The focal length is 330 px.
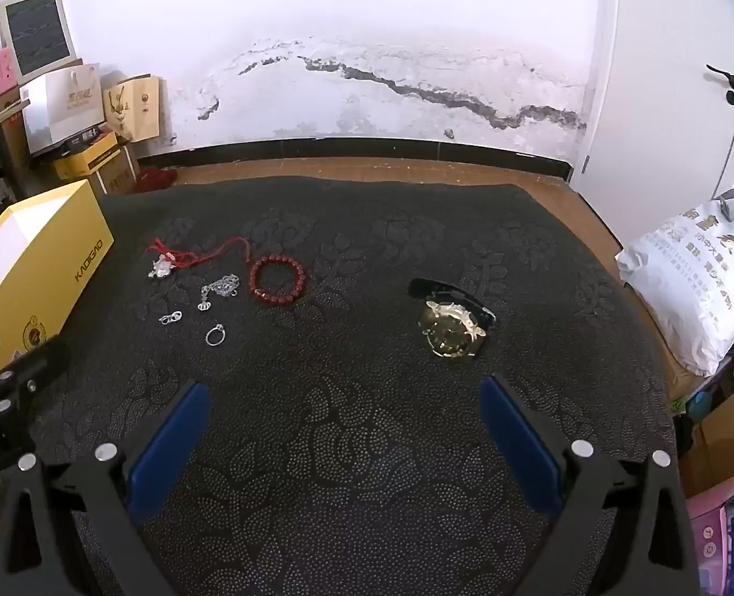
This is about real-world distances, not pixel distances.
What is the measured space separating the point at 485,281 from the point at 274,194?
1.015ft

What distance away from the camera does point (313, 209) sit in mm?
418

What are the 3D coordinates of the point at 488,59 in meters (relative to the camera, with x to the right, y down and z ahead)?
(0.597, -1.111, 1.164)

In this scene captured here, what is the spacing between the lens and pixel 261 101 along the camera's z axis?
1.316 meters

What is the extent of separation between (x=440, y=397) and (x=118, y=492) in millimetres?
230

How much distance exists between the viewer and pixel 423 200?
1.458ft

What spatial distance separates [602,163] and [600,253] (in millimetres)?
526

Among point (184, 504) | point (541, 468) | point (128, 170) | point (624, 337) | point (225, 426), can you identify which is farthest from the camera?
point (128, 170)

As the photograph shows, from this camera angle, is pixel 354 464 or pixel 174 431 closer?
pixel 174 431

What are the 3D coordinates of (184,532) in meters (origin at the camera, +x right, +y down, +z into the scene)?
(-0.122, 0.164, 0.156)

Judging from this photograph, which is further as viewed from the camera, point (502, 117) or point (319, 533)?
point (502, 117)

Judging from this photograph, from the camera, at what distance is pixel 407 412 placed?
0.776ft

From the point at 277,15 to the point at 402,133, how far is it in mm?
850

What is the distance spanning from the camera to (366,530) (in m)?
0.175

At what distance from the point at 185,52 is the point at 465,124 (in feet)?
4.722

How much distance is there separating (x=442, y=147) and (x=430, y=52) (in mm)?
501

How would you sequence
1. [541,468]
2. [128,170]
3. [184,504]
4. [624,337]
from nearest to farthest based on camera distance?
[541,468] → [184,504] → [624,337] → [128,170]

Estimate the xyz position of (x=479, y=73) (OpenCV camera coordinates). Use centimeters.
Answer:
(55.8, -105.5, 122.1)

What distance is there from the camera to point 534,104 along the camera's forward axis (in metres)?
1.307

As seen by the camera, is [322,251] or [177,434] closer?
[177,434]

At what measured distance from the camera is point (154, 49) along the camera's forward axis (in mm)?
1001

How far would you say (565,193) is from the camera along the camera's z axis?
1479 millimetres

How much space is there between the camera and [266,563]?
5.98 inches
